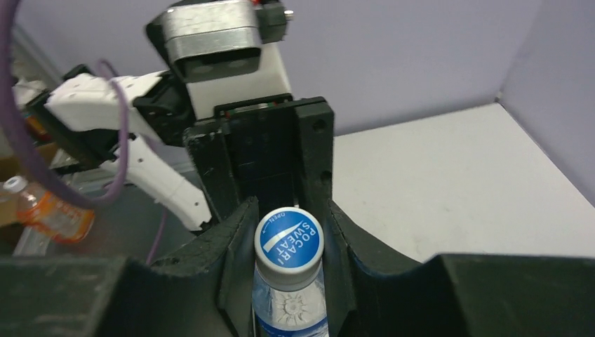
Looking through the camera, how would the blue label at pixel column 290, row 236 have to move, left/right, up/down and forward/back, to end up at the blue bottle at pixel column 288, row 291? (in meters) Count left and down and forward as positive.
(0.001, 0.024, 0.003)

In this gripper camera view, is the blue label narrow enough to fit between fingers that open to 0.01 meters? (yes/no)
no

